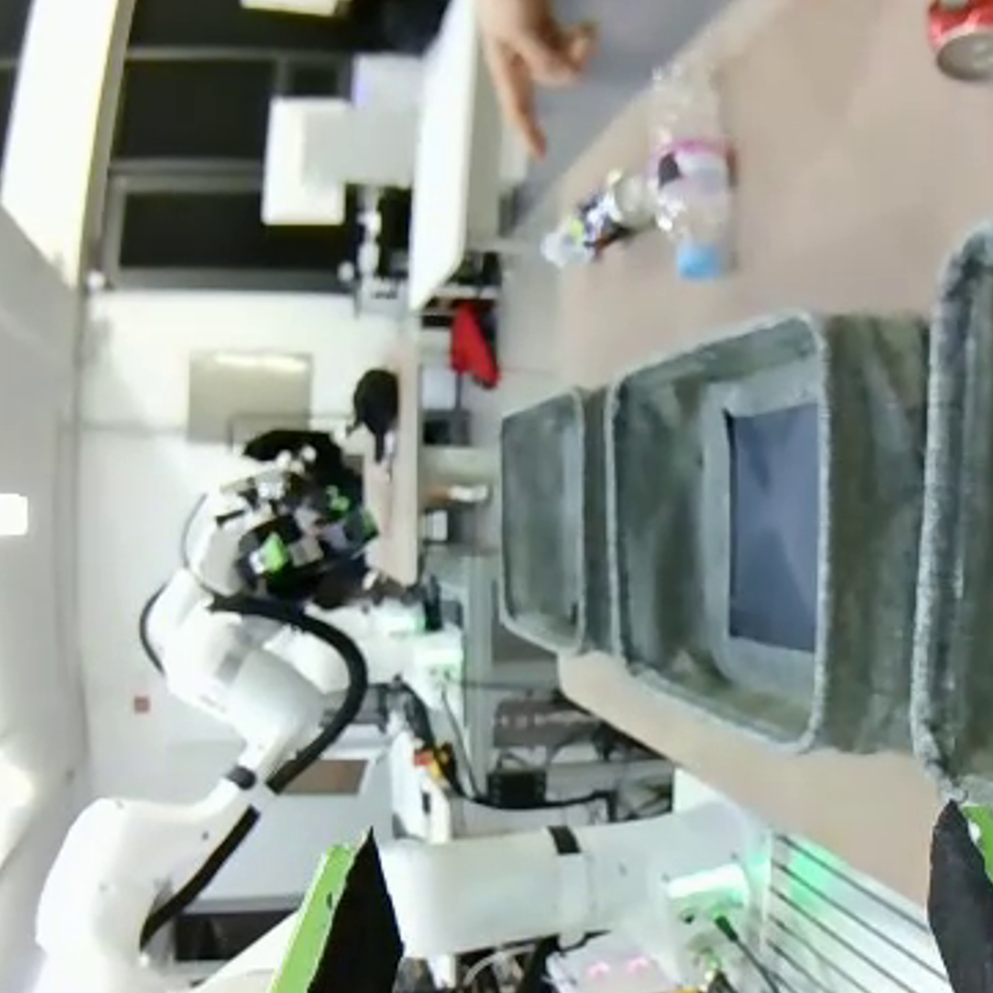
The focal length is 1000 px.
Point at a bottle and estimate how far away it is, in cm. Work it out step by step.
Location: (692, 149)
Edges: (651, 172), (731, 172)
Size in the image = 731 - 651 = 80 px
True size: about 5.8 cm
Depth = focal length * true size / size in the image = 1000 * 5.8 / 80 = 72.5 cm
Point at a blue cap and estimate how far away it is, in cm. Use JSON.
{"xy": [698, 259], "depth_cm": 69.3}
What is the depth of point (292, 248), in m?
5.49
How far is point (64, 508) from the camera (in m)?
4.73
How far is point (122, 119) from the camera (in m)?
5.05
